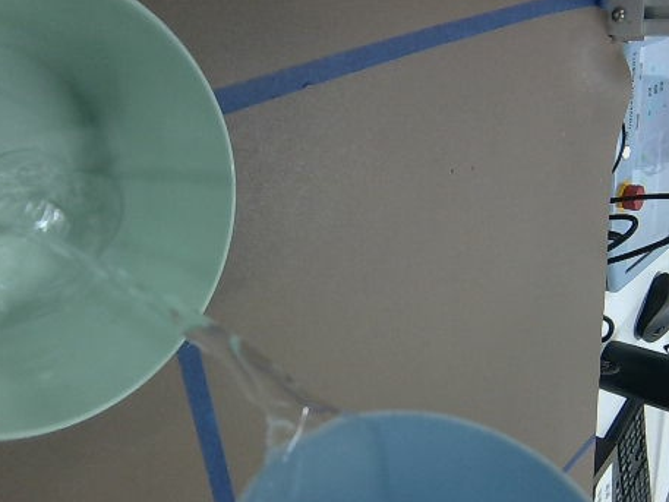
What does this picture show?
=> Clear liquid is being poured from a blue container into a pale green bowl above a brown surface marked with blue tape.
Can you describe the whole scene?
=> A blue container at the bottom of the view is tipping a stream of clear liquid into a pale green bowl on the left. Beneath them is a plain brown surface with strips of blue tape on it. Along the right edge there are black cables, a red and yellow button, a black mouse and part of a keyboard.
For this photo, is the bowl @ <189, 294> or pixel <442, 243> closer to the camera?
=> The bowl @ <189, 294>, I think.
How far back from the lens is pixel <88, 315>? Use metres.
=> Roughly 0.217 metres.
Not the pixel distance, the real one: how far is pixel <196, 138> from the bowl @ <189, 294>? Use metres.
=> roughly 0.049 metres
